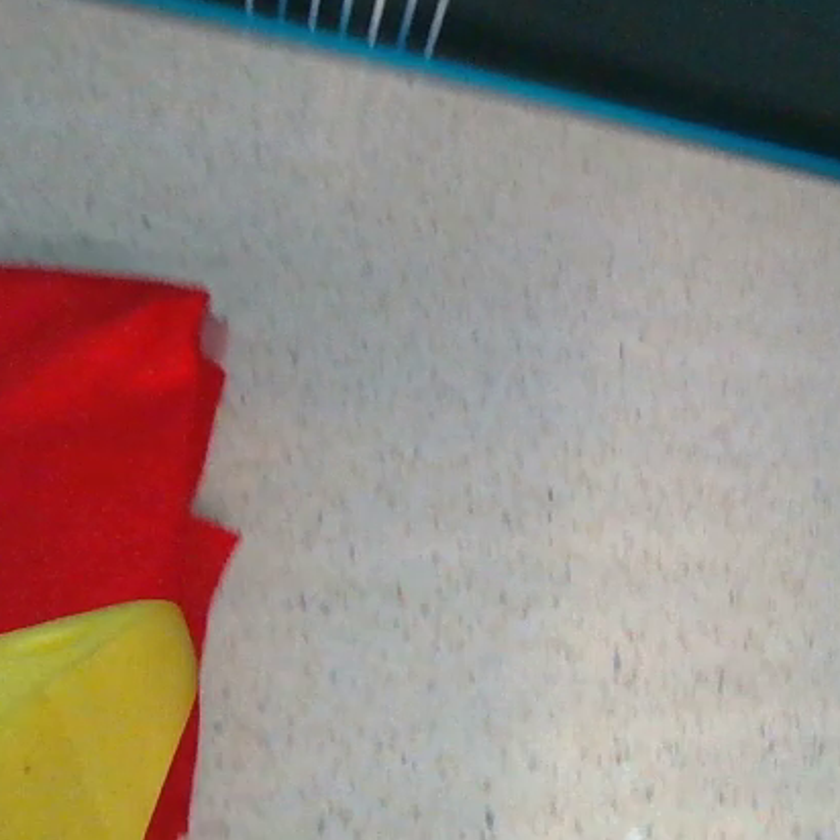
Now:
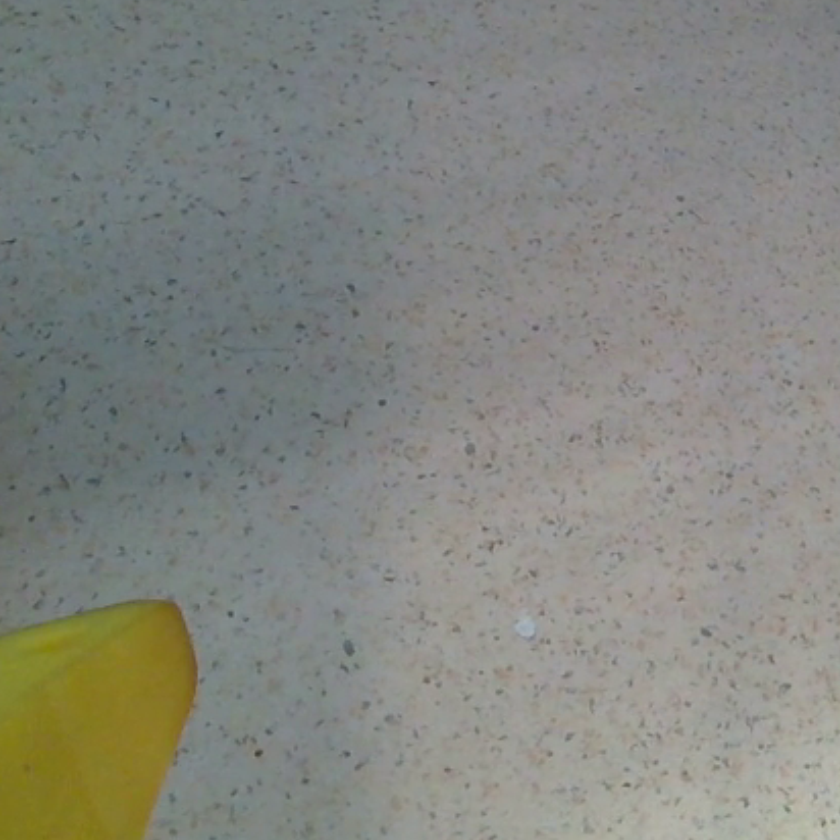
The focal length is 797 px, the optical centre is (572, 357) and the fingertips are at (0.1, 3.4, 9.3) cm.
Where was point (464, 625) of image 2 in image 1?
[585, 826]
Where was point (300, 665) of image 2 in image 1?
[448, 827]
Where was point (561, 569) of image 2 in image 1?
[671, 797]
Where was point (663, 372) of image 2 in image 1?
[781, 637]
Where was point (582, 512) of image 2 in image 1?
[696, 746]
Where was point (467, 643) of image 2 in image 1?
out of view
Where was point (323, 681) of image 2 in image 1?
out of view
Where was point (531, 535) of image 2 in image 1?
[651, 757]
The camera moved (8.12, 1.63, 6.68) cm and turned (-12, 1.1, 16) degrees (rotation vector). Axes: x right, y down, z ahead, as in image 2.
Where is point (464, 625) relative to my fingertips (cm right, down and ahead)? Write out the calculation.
In image 1: (585, 826)
Lens distortion: small
Corrected for the turn = (585, 826) rotated by (12, -1.1, -16) degrees = (665, 608)
Shift in x = 665 - 464 = 201 px
Pixels from centre = 665 - 572 = 93 px
Depth = (focal length * move right - pixels from centre * move ahead) / shift = (797 * 8.12 - 93 * 6.68) / 201 = (6471.64 - 621.24) / 201 = 5850.4 / 201 = 29.1 cm
Right of the camera = (x - centre x) * depth / focal length = (464 - 572) * 29.1 / 797 = -3.9 cm
Down from the camera = (y - centre y) * depth / focal length = (625 - 357) * 29.1 / 797 = 9.8 cm
Offset = (right, down, depth) - fingertips = (-3.9, 9.8, 29.1) - (0.1, 3.4, 9.3) = (-4.0, 6.4, 19.8) cm
Between the fingers? no
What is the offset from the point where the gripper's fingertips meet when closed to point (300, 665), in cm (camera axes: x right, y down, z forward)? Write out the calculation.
In image 1: (448, 827)
Lens distortion: small
Corrected for the turn = (448, 827) rotated by (12, -1.1, -16) degrees = (545, 642)
Shift in x = 545 - 300 = 245 px
Pixels from centre = 545 - 572 = -27 px
Depth = (focal length * move right - pixels from centre * move ahead) / shift = (797 * 8.12 - (-27) * 6.68) / 245 = (6471.64 - (-180.36)) / 245 = 6652 / 245 = 27.2 cm
Right of the camera = (x - centre x) * depth / focal length = (300 - 572) * 27.2 / 797 = -9.3 cm
Down from the camera = (y - centre y) * depth / focal length = (665 - 357) * 27.2 / 797 = 10.5 cm
Offset = (right, down, depth) - fingertips = (-9.3, 10.5, 27.2) - (0.1, 3.4, 9.3) = (-9.4, 7.1, 17.9) cm
Between the fingers? no
